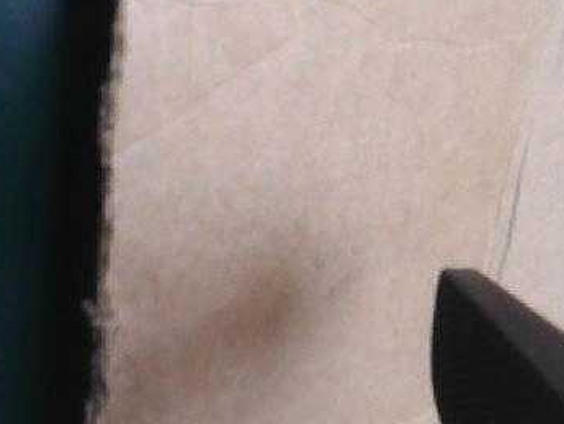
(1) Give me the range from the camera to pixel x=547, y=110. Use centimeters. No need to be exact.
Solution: Approximately 18 cm.
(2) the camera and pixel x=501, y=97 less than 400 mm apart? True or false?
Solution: true
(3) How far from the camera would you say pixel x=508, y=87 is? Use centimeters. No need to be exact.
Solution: Around 18 cm.
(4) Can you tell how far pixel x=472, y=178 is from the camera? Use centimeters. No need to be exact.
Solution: Roughly 18 cm.
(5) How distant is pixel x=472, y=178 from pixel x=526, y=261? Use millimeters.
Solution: I get 28 mm.
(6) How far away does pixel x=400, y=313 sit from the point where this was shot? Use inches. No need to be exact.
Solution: Somewhere near 7 in.
